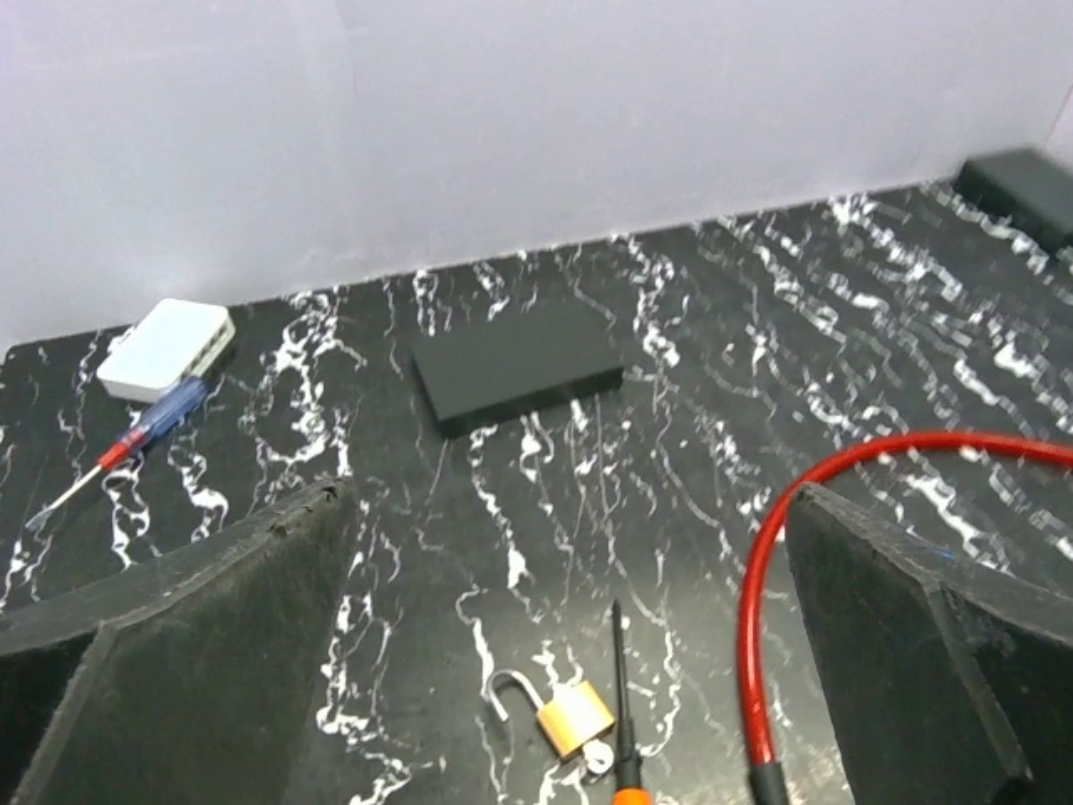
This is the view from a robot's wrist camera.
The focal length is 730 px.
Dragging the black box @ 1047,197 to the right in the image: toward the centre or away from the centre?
away from the centre
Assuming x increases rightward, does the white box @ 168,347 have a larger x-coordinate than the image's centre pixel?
no
